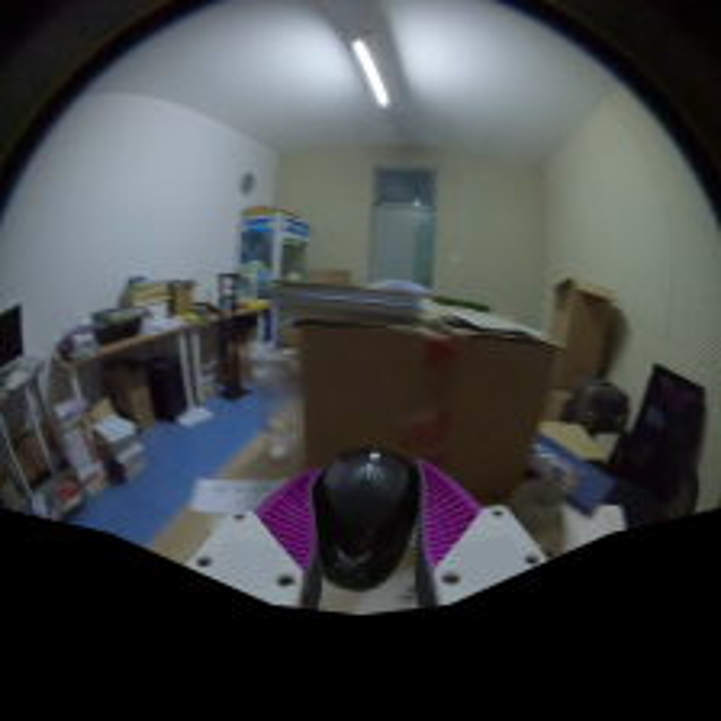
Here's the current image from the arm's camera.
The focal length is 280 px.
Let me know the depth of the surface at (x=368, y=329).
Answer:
382 mm
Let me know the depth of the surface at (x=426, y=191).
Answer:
3299 mm
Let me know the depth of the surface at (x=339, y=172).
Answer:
3492 mm
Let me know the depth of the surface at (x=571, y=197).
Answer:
2071 mm
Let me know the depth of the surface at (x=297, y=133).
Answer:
2865 mm
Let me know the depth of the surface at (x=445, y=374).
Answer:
389 mm
